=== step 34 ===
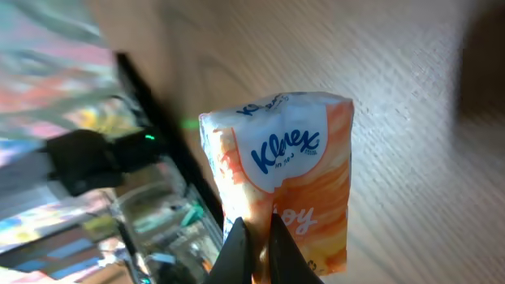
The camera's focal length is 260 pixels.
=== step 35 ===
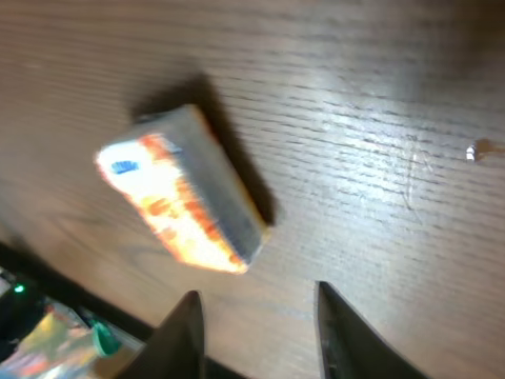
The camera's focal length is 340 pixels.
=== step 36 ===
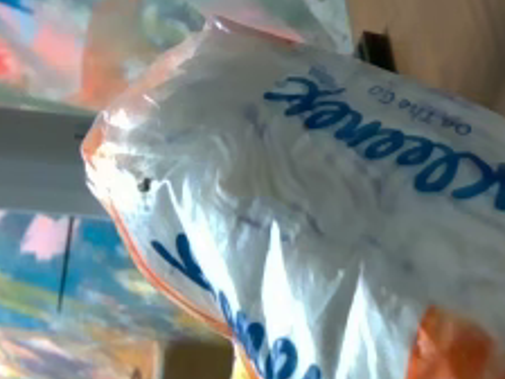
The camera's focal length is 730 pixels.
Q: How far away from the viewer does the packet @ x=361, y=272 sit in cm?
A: The packet @ x=361, y=272 sits about 7.0 centimetres away.
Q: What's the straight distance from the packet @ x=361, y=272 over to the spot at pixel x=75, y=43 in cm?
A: I'd say 109.6 centimetres.
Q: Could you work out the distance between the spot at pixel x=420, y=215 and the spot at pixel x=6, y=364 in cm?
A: Around 185.1 centimetres.
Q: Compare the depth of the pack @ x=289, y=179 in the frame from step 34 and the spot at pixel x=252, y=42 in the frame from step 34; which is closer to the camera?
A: Looks like the pack @ x=289, y=179 in the frame from step 34.
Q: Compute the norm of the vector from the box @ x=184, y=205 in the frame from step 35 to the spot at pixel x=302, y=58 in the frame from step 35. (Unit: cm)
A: approx 7.1 centimetres
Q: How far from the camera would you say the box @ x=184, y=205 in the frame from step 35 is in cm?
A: 13.6 centimetres or so.
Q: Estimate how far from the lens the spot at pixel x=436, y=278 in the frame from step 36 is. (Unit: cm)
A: 6.7 centimetres.
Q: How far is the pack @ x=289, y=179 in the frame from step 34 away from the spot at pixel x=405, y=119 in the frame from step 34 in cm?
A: That's roughly 9.5 centimetres.
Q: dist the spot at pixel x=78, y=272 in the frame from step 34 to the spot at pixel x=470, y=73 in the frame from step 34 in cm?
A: My estimate is 268.1 centimetres.
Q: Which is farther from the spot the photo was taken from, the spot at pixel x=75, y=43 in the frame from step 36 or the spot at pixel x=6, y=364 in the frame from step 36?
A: The spot at pixel x=6, y=364 in the frame from step 36 is farther.
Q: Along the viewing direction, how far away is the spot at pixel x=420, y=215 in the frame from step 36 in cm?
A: Close to 7.2 centimetres.
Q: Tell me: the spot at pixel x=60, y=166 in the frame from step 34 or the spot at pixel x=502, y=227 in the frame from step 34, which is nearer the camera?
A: The spot at pixel x=502, y=227 in the frame from step 34 is closest.
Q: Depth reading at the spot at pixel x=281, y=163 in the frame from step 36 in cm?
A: Around 8.1 centimetres.
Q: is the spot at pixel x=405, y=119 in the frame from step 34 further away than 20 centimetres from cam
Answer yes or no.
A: no
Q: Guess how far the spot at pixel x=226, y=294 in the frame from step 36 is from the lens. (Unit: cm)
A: Close to 7.9 centimetres.
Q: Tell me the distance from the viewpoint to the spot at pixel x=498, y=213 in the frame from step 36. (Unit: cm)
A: Approximately 7.1 centimetres.
